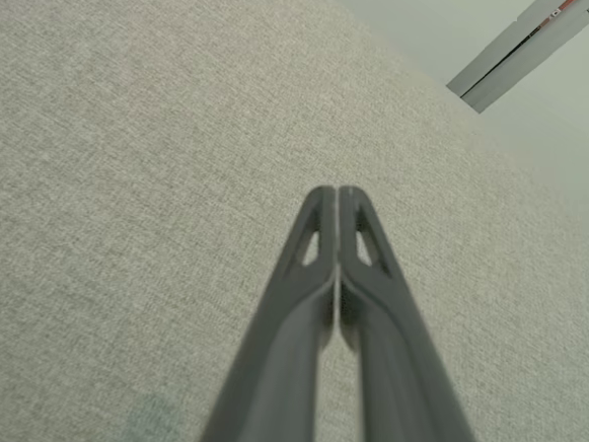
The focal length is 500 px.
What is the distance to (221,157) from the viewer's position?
0.725 ft

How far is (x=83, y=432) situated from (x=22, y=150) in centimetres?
9.7

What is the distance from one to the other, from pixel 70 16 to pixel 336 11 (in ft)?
0.756

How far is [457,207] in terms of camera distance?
0.305 m

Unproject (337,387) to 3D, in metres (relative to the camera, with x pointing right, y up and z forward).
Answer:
(0.017, -0.063, 0.194)

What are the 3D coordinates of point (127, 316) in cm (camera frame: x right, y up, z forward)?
(-5.5, -3.1, 16.9)

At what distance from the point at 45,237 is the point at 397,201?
17.7cm

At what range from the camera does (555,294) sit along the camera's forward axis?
31.4cm

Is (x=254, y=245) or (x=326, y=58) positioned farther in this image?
(x=326, y=58)

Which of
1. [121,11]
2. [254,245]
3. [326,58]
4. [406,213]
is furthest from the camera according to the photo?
[326,58]

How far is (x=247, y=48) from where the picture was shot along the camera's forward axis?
277 mm

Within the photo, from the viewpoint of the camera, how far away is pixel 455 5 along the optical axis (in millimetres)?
657

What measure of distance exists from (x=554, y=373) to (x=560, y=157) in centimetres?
60.7

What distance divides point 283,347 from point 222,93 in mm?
196

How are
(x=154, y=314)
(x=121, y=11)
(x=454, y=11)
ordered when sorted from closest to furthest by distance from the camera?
(x=154, y=314) → (x=121, y=11) → (x=454, y=11)

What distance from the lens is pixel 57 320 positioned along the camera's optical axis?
15.8 cm

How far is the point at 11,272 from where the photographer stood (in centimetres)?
15.7

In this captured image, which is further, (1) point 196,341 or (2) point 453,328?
(2) point 453,328

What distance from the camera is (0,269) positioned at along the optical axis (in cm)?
15.7

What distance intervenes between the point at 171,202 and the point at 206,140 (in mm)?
39

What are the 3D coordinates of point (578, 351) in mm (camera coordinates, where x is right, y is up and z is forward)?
(173, -79, 294)

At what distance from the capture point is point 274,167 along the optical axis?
23.5cm

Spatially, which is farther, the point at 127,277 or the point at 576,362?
the point at 576,362
